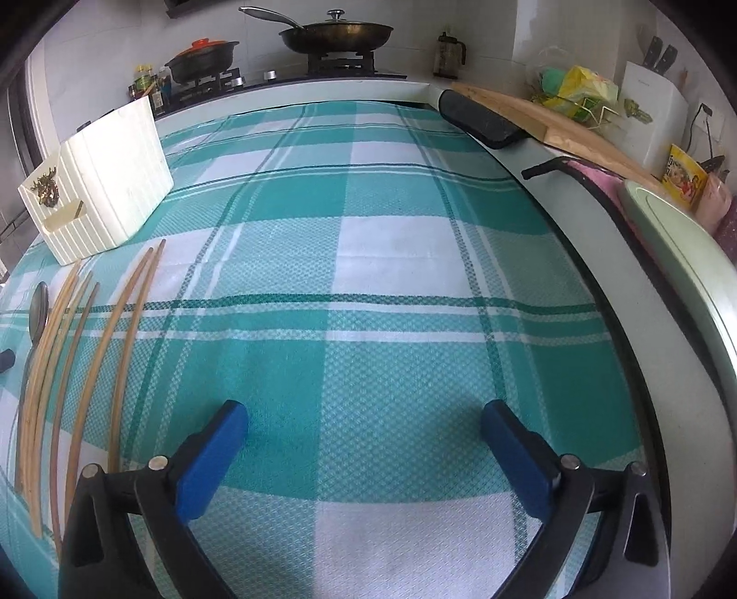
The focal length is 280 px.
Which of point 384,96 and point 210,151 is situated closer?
point 210,151

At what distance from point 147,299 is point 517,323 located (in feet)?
0.747

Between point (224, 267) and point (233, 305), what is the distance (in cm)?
3.6

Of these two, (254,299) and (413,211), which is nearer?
(254,299)

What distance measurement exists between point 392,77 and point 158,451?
741 mm

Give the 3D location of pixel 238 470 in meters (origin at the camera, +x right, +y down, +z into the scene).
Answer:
(-0.049, 0.061, 0.093)

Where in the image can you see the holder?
[99, 184]

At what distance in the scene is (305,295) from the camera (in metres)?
0.147

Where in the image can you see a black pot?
[202,62]

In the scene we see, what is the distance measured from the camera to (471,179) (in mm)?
238

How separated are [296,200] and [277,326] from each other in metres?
0.122

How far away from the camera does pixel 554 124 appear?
0.581 feet

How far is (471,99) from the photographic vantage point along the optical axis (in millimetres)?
277

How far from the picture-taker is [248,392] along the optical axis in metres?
0.114

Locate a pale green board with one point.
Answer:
(681, 257)

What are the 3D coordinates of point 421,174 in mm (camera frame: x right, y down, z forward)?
(55, -134, 236)

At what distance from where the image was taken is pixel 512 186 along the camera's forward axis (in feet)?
0.774

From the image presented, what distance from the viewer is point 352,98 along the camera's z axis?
44.9 centimetres

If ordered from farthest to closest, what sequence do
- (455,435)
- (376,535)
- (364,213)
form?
(364,213)
(455,435)
(376,535)

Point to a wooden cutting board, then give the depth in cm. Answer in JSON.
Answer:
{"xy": [547, 124], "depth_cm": 16.7}

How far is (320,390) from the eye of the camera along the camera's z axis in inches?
4.55

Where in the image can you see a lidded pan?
(336, 34)
